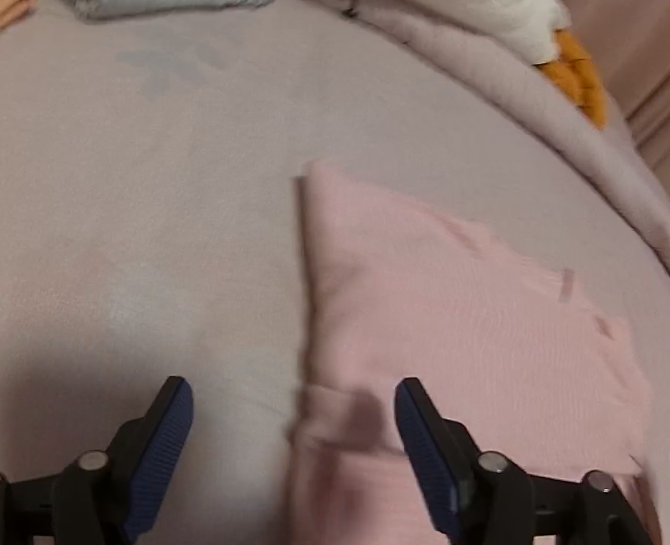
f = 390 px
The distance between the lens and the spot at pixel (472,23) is 0.444 meters.
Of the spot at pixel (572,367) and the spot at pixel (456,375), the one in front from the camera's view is the spot at pixel (456,375).
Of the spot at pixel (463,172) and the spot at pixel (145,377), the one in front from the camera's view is the spot at pixel (145,377).
